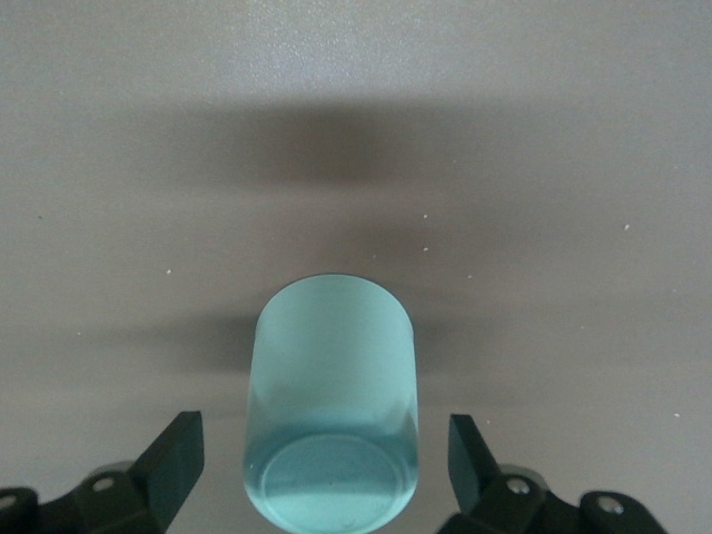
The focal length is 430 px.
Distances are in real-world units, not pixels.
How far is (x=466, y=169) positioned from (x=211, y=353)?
0.147 metres

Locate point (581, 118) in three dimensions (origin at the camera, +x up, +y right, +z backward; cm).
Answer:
(6.1, 9.0, -17.2)

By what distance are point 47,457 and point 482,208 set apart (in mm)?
264

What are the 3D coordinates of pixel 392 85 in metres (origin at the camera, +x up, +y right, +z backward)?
(0.071, 0.013, -0.166)

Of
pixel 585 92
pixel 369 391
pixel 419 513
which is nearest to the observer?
pixel 369 391

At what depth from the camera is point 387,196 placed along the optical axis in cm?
18.3

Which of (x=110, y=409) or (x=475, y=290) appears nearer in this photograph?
(x=475, y=290)

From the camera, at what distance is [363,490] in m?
0.134

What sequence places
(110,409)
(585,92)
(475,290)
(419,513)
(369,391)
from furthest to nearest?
(419,513) → (110,409) → (475,290) → (585,92) → (369,391)

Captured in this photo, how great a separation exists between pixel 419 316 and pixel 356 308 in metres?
0.040

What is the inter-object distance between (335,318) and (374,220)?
4.6 centimetres

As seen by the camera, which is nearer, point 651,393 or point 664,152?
point 664,152

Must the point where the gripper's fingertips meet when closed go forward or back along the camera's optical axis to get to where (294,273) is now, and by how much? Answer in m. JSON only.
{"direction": "forward", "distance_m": 0.033}

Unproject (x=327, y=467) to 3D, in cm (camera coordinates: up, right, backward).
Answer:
(-6.0, -0.9, -13.0)

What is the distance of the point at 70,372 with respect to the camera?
21.3cm

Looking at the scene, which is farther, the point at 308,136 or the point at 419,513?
the point at 419,513

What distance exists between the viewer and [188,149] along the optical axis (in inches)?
6.84

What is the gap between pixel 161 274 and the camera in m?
0.195

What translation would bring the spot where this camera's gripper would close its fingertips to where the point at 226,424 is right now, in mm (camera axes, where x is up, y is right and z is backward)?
(-23, -60, -64)

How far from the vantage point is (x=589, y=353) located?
8.48 inches

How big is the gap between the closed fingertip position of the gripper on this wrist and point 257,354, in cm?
4.3

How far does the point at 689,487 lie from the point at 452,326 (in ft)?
0.614

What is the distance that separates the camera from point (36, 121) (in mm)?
168

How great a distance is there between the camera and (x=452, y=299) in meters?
0.203

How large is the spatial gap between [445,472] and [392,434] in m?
0.138

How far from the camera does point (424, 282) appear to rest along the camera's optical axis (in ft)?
0.653

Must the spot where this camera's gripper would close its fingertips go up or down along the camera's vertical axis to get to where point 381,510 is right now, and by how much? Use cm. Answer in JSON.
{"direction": "down", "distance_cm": 1.9}
